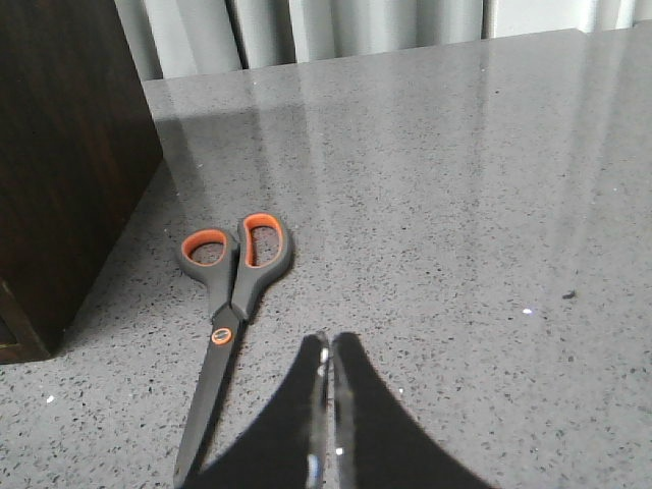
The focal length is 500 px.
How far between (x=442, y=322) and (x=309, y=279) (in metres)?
0.087

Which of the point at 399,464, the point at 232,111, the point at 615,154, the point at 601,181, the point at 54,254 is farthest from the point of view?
the point at 232,111

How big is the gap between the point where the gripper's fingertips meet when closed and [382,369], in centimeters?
13.9

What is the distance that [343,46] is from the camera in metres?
0.705

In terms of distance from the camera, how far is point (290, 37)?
0.693 metres

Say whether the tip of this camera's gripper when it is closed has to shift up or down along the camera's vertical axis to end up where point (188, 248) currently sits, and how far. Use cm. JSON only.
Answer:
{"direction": "up", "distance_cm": 2.2}

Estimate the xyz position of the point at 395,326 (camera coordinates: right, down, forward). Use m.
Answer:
(0.036, 0.050, 0.271)

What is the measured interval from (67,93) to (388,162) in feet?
0.800

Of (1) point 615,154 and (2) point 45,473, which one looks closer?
(2) point 45,473

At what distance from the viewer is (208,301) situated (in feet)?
0.999

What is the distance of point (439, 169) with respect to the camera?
40.8 cm

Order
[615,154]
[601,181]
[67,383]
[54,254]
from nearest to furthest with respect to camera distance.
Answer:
[67,383] → [54,254] → [601,181] → [615,154]

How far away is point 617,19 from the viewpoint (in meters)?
0.653

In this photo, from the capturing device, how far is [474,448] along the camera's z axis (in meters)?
0.210

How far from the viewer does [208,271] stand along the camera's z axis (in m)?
0.311

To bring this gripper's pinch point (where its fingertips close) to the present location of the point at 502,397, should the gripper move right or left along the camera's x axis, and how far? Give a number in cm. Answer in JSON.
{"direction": "right", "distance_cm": 7.8}

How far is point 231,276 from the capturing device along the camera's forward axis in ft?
1.005

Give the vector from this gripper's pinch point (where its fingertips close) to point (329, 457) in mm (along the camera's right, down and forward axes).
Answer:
(-1, 10, -23)

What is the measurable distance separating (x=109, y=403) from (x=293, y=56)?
570mm

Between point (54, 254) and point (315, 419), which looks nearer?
point (315, 419)

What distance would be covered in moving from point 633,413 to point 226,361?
0.613 ft

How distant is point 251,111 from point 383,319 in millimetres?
361

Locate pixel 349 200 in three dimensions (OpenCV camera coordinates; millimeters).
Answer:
(15, -26, 383)

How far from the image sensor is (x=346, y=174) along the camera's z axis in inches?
16.43

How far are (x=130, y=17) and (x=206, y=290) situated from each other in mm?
521

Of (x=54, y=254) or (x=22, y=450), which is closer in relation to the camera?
(x=22, y=450)

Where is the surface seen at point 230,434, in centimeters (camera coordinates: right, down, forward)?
(-4.5, 9.1, 22.8)
